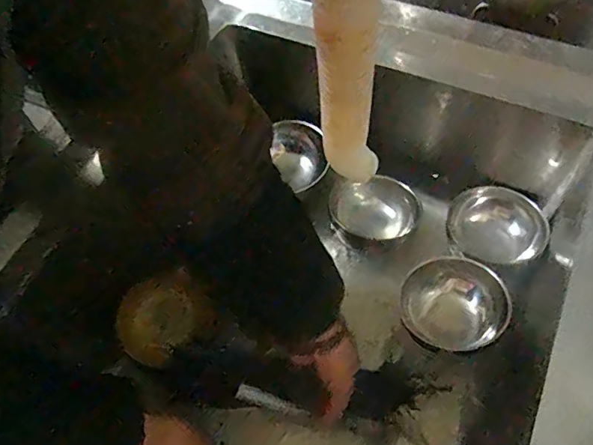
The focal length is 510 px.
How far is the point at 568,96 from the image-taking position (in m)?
0.49

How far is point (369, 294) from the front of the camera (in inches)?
22.87

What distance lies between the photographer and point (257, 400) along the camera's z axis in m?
0.52

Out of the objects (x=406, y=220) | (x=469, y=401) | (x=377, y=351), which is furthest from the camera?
(x=406, y=220)

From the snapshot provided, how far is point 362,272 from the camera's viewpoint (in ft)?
1.98

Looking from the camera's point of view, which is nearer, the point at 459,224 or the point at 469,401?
the point at 469,401

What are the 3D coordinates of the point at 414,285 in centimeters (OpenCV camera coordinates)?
(13.1, 6.9, 55.6)

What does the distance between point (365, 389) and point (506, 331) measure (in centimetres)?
16.1

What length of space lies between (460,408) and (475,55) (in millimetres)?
363

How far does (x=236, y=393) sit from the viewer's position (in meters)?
0.51

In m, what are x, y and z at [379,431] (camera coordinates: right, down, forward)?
(0.086, 0.218, 0.522)

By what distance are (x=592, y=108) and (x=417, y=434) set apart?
37.2cm

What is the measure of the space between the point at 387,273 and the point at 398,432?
17.9cm

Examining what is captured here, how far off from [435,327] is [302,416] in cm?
17.1

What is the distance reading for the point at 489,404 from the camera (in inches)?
19.40

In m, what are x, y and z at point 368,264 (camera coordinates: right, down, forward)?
(0.087, 0.050, 0.609)

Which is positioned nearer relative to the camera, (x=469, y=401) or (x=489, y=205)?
(x=469, y=401)

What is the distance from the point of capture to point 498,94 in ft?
1.67

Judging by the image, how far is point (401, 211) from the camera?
0.63 m

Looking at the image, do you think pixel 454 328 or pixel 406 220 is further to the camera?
pixel 406 220

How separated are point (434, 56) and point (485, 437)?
1.265ft

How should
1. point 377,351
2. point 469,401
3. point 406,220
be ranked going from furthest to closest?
point 406,220 > point 377,351 > point 469,401

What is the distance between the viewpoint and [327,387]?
0.52 metres
